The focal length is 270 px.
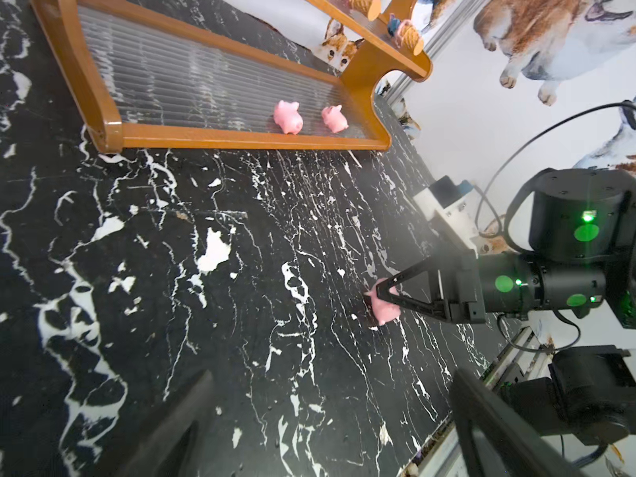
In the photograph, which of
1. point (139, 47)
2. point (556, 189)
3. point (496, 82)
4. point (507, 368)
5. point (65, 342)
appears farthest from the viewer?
point (496, 82)

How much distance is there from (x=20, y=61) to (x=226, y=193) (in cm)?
17.8

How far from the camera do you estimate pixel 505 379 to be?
40.8 cm

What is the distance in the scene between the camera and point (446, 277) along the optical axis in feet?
0.816

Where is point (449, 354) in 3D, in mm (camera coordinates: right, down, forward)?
(188, 154, 371)

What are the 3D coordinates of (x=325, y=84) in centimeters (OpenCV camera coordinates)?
(1.7, -29.9, 54.4)

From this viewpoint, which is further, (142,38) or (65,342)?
(142,38)

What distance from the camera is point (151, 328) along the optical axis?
0.188 meters

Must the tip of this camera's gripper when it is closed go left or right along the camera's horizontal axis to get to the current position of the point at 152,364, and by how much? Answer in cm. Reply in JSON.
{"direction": "left", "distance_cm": 11.1}

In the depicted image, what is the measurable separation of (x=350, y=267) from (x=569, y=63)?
0.688 meters

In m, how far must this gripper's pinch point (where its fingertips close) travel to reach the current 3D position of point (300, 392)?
0.147

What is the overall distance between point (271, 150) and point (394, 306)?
0.242m

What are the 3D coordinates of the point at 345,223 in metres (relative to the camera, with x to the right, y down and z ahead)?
(0.040, -0.020, 0.376)

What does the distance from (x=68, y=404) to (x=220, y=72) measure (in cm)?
36.6

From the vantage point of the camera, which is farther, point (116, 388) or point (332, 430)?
point (332, 430)

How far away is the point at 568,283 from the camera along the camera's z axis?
22.2 cm

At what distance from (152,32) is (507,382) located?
26.06 inches

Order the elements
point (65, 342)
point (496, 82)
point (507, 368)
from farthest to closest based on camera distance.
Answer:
point (496, 82)
point (507, 368)
point (65, 342)

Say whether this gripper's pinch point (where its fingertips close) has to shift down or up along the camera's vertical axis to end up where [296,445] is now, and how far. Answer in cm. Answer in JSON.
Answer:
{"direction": "down", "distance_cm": 9.6}

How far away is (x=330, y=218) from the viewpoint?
1.183ft

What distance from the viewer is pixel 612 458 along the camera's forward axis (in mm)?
510

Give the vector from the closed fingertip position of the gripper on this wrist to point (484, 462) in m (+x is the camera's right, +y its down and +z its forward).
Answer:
(0.044, 0.015, -0.017)

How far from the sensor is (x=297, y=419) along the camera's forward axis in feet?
0.697

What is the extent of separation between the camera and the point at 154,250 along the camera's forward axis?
0.213m

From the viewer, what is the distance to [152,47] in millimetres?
314

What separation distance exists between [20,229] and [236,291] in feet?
0.445

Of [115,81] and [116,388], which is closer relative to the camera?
[116,388]
